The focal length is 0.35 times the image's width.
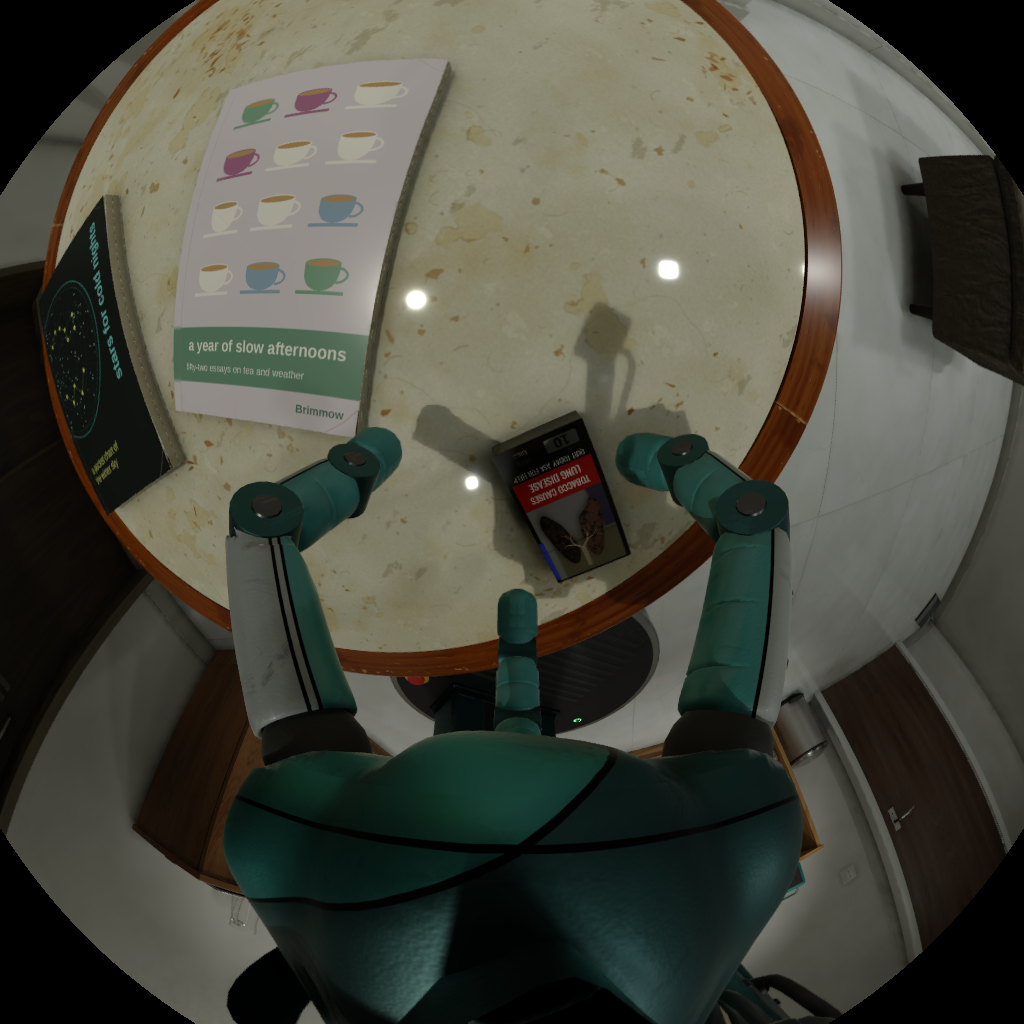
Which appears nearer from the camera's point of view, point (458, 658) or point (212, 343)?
point (212, 343)

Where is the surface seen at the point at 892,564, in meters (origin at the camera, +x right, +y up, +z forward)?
(1.636, -0.226, 0.928)

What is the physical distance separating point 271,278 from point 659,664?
125.2 cm

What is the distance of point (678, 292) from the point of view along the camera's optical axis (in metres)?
0.142

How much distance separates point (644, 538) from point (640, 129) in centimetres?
23.4

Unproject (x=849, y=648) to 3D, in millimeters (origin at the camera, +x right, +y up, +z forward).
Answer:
(1775, -718, 1220)

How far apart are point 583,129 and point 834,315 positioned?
181 mm

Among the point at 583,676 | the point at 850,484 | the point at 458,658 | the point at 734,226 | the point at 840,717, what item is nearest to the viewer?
the point at 734,226

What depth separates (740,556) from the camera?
62 mm

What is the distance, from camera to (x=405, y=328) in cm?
15.0

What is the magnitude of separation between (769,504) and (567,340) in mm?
123

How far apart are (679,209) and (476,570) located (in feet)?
0.767

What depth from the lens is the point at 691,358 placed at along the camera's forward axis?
159 millimetres

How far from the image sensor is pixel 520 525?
206mm

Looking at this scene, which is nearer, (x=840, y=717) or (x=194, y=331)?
(x=194, y=331)

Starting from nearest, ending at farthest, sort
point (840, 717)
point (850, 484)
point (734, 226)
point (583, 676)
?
point (734, 226) → point (583, 676) → point (850, 484) → point (840, 717)

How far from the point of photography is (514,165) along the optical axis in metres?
0.111

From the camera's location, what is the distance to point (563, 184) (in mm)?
116

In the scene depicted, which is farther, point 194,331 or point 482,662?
point 482,662

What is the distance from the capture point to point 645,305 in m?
0.146

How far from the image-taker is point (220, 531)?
0.202 m

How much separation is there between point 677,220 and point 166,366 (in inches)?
11.87

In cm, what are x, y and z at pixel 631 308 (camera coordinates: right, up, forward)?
(5.7, 9.7, 14.7)
